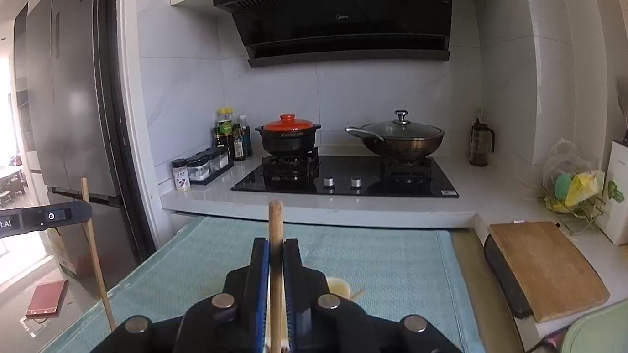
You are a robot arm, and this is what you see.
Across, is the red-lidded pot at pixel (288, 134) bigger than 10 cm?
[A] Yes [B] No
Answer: A
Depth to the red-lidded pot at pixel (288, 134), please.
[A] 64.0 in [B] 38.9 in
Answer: B
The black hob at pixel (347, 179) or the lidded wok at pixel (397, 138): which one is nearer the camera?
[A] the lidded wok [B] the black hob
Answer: A
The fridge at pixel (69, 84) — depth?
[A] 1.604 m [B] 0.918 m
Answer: B
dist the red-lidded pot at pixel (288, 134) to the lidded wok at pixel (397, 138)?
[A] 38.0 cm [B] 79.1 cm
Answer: A
